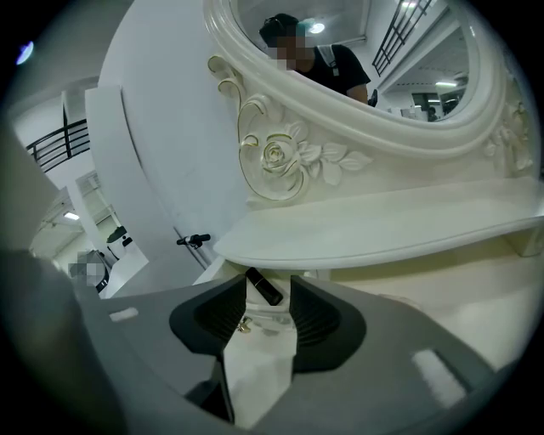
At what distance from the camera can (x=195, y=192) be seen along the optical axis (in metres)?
0.427

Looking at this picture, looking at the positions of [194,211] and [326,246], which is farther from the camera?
[194,211]

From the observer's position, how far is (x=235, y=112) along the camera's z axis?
22.9cm

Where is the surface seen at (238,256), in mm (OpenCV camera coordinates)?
(-42, 56, 165)

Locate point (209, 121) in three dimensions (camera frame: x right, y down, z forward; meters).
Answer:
(-0.151, -0.233, 0.263)

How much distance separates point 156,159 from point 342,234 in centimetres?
72.2

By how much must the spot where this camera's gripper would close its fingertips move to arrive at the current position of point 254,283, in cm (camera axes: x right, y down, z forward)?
(-1.6, 5.1, 7.2)

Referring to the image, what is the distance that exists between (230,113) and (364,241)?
33.1 cm

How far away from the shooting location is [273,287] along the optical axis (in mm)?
172

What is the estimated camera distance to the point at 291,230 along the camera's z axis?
175mm

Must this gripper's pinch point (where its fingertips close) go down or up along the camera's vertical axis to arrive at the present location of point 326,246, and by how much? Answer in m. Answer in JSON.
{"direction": "up", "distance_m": 0.020}

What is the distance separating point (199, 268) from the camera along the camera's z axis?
0.809 metres

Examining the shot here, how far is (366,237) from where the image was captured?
0.361 ft

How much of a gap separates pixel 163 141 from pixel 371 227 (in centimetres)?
64.7

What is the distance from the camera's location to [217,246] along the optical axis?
21.0 centimetres

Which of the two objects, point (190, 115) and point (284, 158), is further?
point (190, 115)

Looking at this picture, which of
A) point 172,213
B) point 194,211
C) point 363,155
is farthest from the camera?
point 172,213

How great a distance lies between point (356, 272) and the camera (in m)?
0.166

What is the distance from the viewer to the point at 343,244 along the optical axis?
0.379 ft

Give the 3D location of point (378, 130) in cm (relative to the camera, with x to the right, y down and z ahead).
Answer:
(13.7, -10.6, 11.6)

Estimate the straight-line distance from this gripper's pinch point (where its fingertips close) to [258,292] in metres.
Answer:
0.093

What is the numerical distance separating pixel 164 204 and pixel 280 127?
763 mm

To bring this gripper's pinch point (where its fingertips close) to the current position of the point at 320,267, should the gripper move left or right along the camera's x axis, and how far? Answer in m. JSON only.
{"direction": "right", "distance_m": 0.055}

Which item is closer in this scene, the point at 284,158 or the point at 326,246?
the point at 326,246

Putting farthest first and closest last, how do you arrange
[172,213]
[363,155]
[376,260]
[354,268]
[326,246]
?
[172,213]
[354,268]
[363,155]
[326,246]
[376,260]

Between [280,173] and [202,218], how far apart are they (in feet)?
1.362

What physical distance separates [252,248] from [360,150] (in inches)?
8.05
